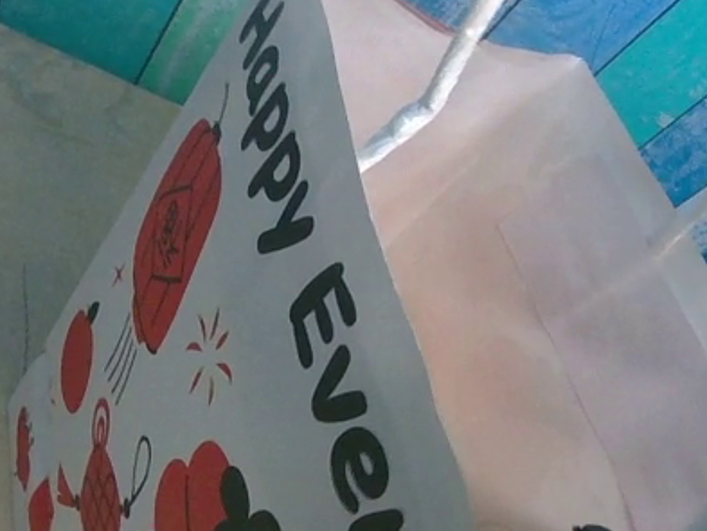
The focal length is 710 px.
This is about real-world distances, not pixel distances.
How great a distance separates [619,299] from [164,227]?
13.2 centimetres

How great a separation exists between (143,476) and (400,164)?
0.112 metres

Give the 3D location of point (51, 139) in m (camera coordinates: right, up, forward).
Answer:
(-0.178, 0.074, 0.424)

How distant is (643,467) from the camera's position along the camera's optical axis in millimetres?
196

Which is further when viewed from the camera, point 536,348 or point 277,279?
point 536,348

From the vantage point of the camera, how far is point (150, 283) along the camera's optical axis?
0.623 feet

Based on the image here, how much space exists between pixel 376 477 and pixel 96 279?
157 mm

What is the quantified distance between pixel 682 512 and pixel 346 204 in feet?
0.450

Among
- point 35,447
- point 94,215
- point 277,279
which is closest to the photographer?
point 277,279

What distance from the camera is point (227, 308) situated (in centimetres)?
15.1

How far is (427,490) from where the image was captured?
0.099 meters

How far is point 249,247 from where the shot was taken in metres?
0.146

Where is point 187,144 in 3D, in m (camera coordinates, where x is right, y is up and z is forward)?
(-0.042, 0.030, 0.183)

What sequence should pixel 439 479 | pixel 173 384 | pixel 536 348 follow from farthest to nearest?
pixel 536 348 → pixel 173 384 → pixel 439 479

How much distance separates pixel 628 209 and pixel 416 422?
0.435ft

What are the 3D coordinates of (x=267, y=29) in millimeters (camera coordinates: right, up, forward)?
(-18, 50, 154)

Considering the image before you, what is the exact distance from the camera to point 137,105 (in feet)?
1.589

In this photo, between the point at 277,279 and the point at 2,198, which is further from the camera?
the point at 2,198

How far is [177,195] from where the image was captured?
7.21 inches

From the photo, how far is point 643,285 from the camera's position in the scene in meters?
0.202

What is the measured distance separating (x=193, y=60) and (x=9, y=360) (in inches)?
10.17

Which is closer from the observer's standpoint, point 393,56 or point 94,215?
point 393,56

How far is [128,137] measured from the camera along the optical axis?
46.1 centimetres
